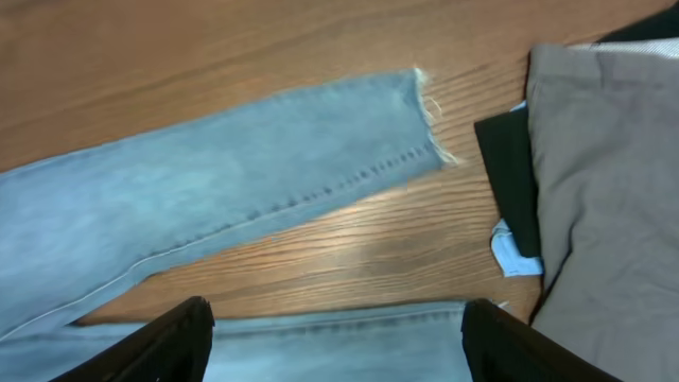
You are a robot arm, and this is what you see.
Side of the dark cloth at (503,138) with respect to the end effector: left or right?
Right, judging by the image.

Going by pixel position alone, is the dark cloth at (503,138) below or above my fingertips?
In the image, the dark cloth at (503,138) is above the fingertips.

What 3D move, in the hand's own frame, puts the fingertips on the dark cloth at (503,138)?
It's 0.181 m to the right, 0.034 m down and 0.294 m forward in the gripper's frame.

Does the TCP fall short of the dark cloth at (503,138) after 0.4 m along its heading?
nope

